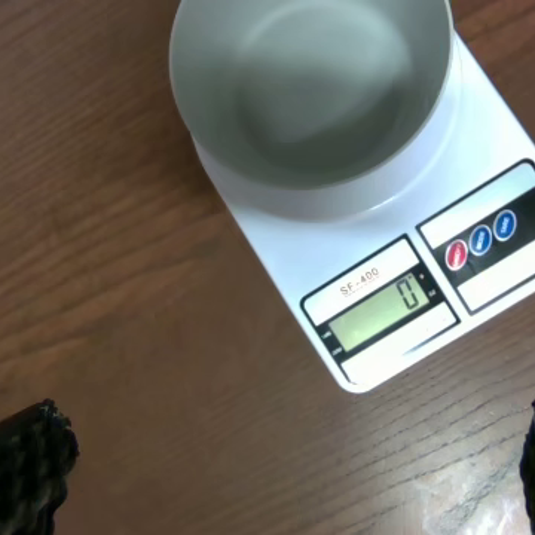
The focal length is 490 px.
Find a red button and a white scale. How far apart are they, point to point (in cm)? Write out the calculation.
Red button: pixel (456, 251), depth ~ 25.2 cm
White scale: pixel (397, 274), depth ~ 25.5 cm
Offset across the image ~ 3.3 cm
Depth offset = 25.5 - 25.2 = 0.3 cm
Total distance = sqrt(offset across the image**2 + depth offset**2) = sqrt(3.3**2 + 0.3**2) = 3.3 cm
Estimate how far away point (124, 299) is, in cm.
29.6
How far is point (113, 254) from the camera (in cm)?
29.8
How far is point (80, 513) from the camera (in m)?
0.296
